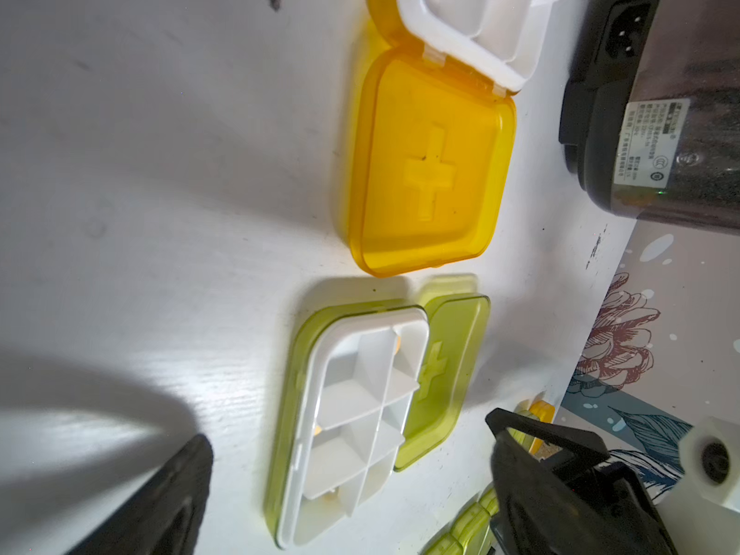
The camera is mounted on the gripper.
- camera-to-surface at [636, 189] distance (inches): 8
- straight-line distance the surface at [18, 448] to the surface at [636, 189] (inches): 12
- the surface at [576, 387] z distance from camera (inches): 28
